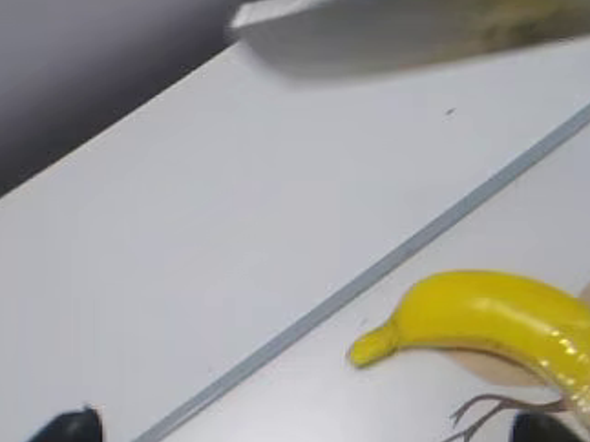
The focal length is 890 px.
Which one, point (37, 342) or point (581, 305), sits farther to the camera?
point (37, 342)

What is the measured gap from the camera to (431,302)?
37.6 centimetres

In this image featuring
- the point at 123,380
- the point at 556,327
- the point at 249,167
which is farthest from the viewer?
the point at 249,167

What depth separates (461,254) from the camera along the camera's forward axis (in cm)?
41.3

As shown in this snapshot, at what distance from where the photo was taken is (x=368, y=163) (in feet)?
1.447

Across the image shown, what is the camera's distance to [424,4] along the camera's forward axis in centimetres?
47.0

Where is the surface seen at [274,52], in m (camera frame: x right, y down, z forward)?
(-0.011, -0.089, 0.475)

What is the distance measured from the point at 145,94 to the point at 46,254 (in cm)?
12.2

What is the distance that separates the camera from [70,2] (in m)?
0.447

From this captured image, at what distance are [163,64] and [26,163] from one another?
0.097m

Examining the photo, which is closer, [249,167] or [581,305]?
[581,305]

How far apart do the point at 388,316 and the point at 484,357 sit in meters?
0.046

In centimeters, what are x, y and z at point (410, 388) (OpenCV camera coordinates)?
(5.0, 7.3, 38.9)

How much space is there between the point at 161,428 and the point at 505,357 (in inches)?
6.09

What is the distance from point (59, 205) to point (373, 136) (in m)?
0.165

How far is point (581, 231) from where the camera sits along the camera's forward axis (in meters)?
0.405

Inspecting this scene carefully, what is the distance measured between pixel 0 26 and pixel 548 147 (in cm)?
26.7

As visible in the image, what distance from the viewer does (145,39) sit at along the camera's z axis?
1.625 feet

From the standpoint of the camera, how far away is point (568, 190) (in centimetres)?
41.3

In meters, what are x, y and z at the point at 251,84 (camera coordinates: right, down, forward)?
(-0.023, -0.071, 0.470)

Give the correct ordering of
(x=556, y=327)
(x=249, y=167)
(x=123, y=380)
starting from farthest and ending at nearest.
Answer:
(x=249, y=167) > (x=123, y=380) > (x=556, y=327)

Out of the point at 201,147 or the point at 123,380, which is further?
the point at 201,147

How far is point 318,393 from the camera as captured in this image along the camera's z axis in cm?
39.5
